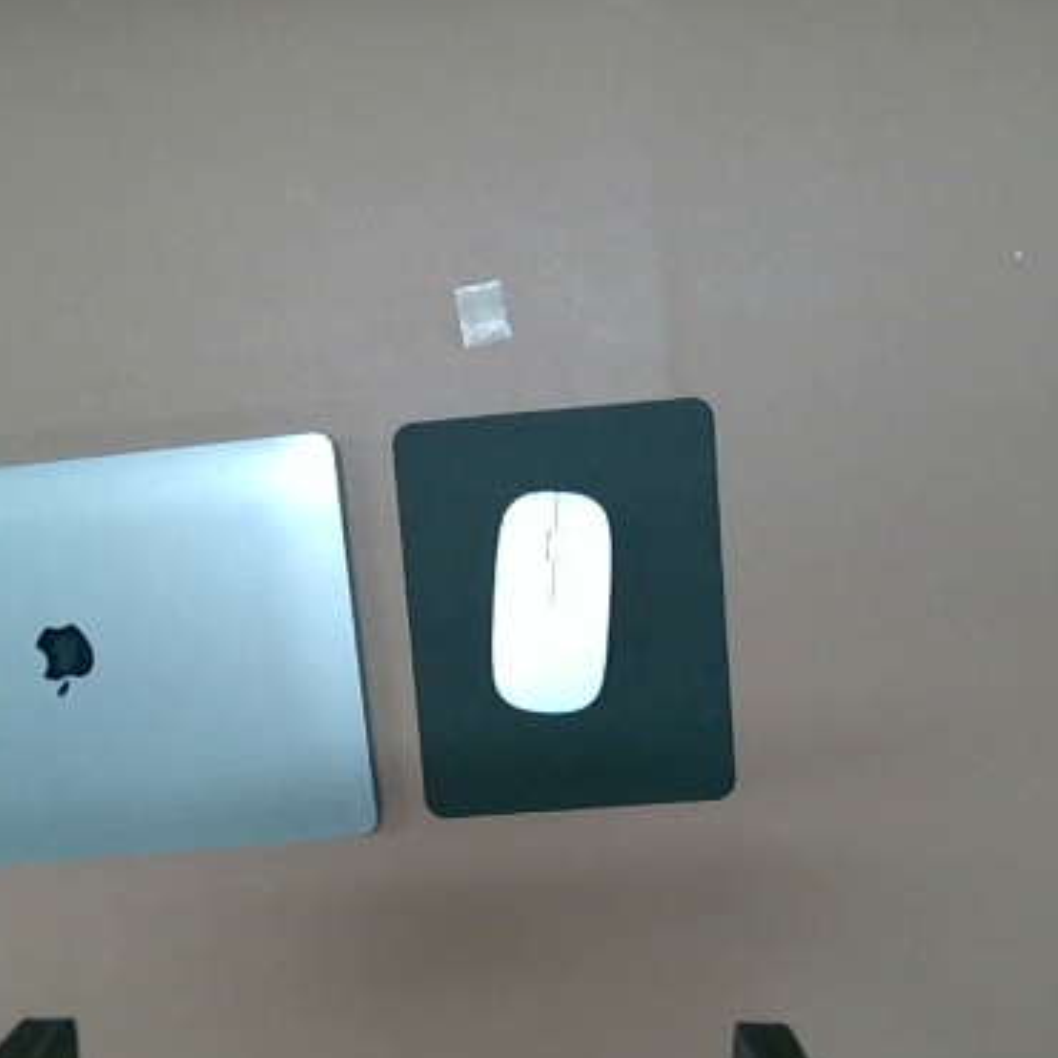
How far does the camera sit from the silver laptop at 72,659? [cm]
57.7cm
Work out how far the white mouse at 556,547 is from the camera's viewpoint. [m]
0.556m
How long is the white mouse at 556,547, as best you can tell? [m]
0.112m
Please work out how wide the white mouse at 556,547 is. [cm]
5.9cm
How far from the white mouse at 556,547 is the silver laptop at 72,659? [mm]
257mm
